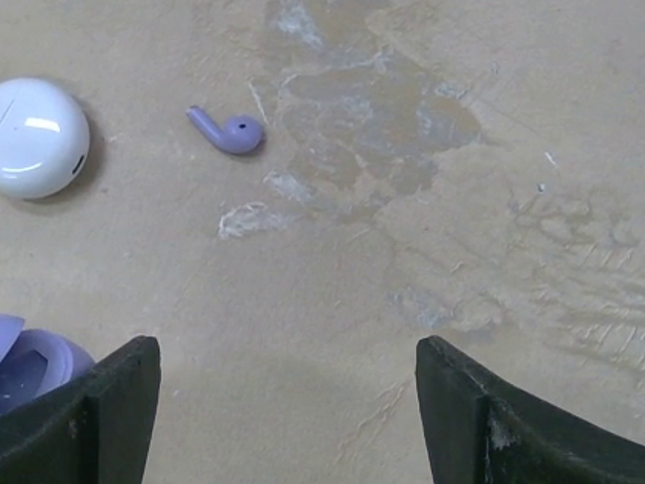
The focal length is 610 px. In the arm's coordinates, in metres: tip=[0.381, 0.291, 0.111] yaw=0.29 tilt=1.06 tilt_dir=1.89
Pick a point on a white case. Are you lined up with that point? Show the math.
White case: pixel (28, 139)
Going straight down, the gripper lands at: (303, 365)
Offset right in the image ≈ -0.107 m
Offset up in the image ≈ 0.088 m
Image right, in the arm's axes = (cos(yaw), sin(yaw)) = (cos(0.29), sin(0.29)) = (0.958, 0.286)
Image up, in the arm's axes = (-sin(yaw), cos(yaw)) = (-0.286, 0.958)
Move = offset right × image right + offset up × image up = -0.107 × (0.958, 0.286) + 0.088 × (-0.286, 0.958) = (-0.128, 0.054) m
Target = tip + move = (0.381, 0.291) + (-0.128, 0.054) = (0.253, 0.345) m
Distance to move = √((-0.128)² + 0.054²) = 0.139 m
Lined up (within 0.02 m)? 0.139 ≥ 0.02, so no
